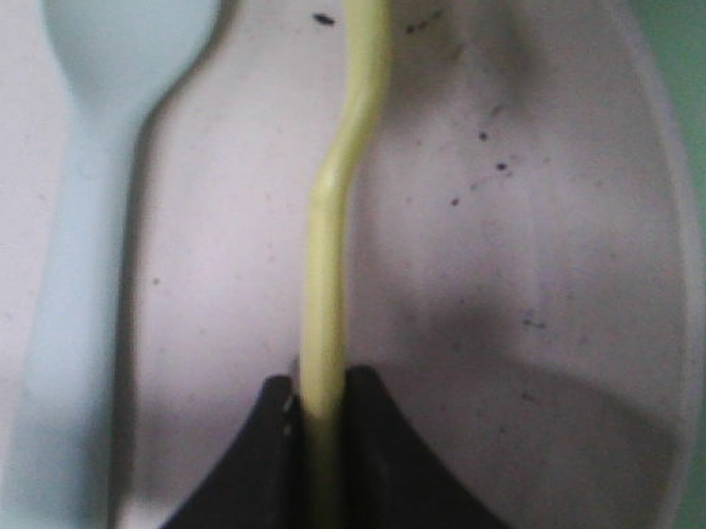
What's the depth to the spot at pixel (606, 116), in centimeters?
About 12.2 centimeters from the camera.
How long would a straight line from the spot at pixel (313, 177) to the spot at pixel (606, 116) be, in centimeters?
It comes to 5.2 centimeters.
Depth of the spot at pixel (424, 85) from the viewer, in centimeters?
Estimated at 12.4 centimeters.
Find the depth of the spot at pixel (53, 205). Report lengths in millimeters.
Maybe 127 millimeters.
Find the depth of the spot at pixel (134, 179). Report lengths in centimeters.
I'd estimate 12.4 centimeters.
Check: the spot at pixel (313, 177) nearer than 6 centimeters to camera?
Nope.
